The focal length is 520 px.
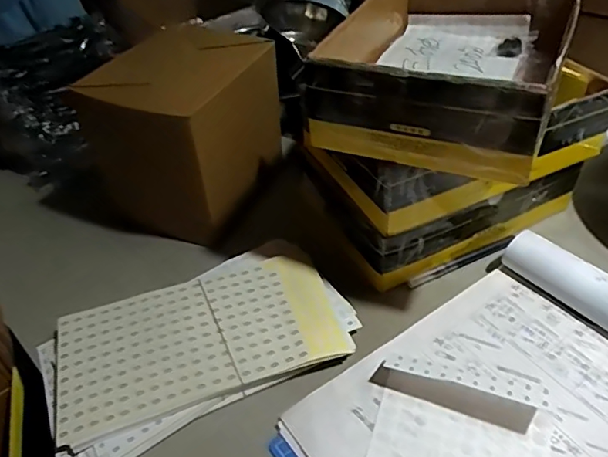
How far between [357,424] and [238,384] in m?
0.098

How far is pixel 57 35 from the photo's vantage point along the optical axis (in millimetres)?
566

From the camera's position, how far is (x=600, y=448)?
0.370 metres

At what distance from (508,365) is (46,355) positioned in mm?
396

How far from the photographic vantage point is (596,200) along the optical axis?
577mm

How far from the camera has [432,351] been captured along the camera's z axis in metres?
0.437

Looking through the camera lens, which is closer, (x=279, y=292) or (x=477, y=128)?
(x=477, y=128)

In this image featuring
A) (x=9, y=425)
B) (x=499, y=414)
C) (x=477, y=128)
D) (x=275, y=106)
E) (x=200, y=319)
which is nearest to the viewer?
(x=477, y=128)

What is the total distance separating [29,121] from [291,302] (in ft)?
1.235

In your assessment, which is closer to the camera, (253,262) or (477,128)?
(477,128)

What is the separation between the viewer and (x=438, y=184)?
1.419ft

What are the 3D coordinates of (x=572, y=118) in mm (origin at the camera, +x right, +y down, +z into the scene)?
(236, -97, 455)

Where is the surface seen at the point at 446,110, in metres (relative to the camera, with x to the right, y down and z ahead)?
(0.097, -0.080, 0.353)

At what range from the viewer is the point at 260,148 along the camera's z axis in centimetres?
59.2

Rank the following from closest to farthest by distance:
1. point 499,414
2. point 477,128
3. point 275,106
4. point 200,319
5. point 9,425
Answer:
point 477,128 < point 499,414 < point 200,319 < point 9,425 < point 275,106

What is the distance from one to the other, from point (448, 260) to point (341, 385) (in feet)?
0.560

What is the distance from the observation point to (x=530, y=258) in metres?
0.469

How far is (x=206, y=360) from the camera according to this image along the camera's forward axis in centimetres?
42.0

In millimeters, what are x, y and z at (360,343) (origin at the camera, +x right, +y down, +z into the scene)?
(49, 100, 451)

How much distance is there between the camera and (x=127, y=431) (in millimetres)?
387

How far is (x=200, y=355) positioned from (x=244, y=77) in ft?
0.846

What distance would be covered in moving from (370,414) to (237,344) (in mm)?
121

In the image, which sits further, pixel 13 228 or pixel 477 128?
pixel 13 228
